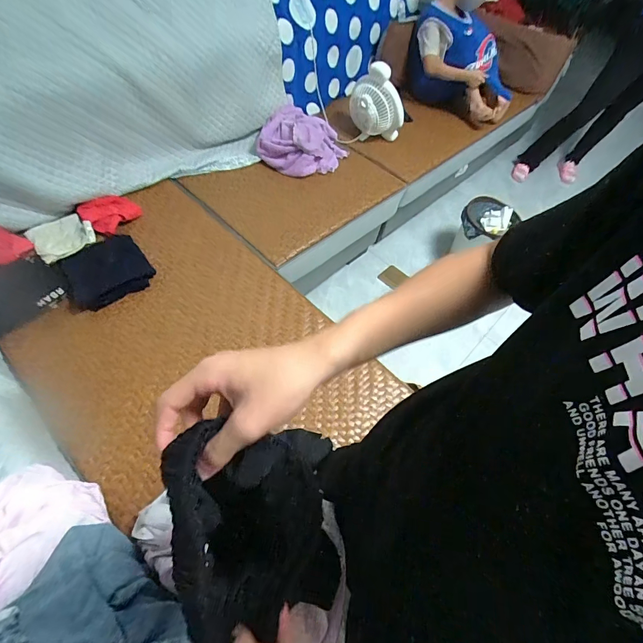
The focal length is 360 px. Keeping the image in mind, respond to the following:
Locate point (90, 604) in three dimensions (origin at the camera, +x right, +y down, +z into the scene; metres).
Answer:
(-0.320, 0.392, 0.502)

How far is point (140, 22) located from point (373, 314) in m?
1.25

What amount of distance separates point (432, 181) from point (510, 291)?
61.06 inches

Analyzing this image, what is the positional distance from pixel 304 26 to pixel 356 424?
141.7cm

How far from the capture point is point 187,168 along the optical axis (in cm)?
131.5

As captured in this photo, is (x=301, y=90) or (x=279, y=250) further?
(x=301, y=90)

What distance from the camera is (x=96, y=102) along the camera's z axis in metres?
1.04

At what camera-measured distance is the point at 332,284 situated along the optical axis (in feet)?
5.32

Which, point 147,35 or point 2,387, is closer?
point 2,387

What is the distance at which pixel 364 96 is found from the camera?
4.647 feet

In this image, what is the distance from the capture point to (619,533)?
19.0 cm

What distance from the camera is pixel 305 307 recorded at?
3.502 ft

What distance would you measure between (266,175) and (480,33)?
1.40m

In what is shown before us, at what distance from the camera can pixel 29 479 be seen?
0.62 meters

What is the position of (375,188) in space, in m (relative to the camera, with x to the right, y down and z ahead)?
(0.207, -0.514, 1.403)

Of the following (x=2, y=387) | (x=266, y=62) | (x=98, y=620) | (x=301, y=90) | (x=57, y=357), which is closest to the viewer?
(x=98, y=620)

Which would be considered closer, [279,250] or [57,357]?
[57,357]

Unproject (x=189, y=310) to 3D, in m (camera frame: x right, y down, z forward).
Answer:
(-0.371, -0.029, 1.017)

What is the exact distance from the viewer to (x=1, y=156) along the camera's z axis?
0.95 m

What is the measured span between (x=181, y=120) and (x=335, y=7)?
75.6 cm

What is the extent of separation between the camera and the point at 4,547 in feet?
1.72

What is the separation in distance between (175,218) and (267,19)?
74.0cm

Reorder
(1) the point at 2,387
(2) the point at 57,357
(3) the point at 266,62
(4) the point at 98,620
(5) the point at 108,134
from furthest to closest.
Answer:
(3) the point at 266,62
(5) the point at 108,134
(2) the point at 57,357
(1) the point at 2,387
(4) the point at 98,620
